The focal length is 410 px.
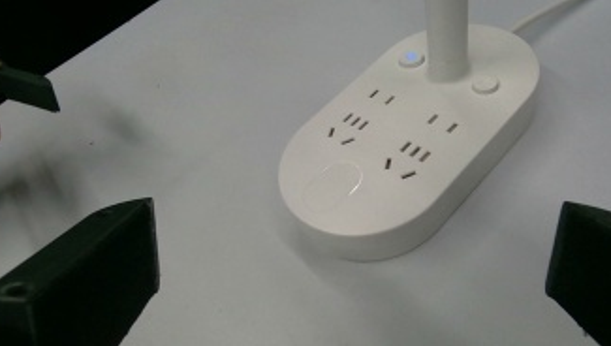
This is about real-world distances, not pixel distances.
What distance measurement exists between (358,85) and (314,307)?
141mm

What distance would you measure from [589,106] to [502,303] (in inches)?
5.38

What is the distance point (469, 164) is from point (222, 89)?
231mm

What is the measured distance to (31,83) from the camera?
28.7 cm

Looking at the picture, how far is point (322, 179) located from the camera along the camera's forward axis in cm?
22.7

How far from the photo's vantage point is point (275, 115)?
31.9cm

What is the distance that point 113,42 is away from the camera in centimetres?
48.5

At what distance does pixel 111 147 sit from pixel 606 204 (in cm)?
35.8

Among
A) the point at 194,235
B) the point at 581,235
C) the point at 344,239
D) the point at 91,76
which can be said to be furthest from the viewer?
the point at 91,76

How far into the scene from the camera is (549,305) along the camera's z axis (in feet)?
0.59

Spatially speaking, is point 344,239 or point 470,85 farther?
point 470,85

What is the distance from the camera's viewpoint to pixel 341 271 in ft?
0.73

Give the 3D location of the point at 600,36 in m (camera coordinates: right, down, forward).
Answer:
(0.197, -0.091, 0.270)

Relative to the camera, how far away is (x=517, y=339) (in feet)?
0.58

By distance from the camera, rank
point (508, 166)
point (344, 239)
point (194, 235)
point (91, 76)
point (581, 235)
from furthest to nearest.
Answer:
1. point (91, 76)
2. point (194, 235)
3. point (508, 166)
4. point (344, 239)
5. point (581, 235)

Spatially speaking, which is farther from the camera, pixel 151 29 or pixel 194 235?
pixel 151 29

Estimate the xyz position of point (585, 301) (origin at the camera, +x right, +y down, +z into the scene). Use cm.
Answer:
(5.7, 2.6, 8.1)

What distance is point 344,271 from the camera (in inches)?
8.76

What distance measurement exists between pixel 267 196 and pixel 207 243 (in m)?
0.05

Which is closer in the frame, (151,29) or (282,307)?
(282,307)

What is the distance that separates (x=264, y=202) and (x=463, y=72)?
0.15m

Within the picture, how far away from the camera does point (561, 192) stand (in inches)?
8.36

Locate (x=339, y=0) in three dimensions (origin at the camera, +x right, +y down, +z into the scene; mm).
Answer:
(33, -165, 394)
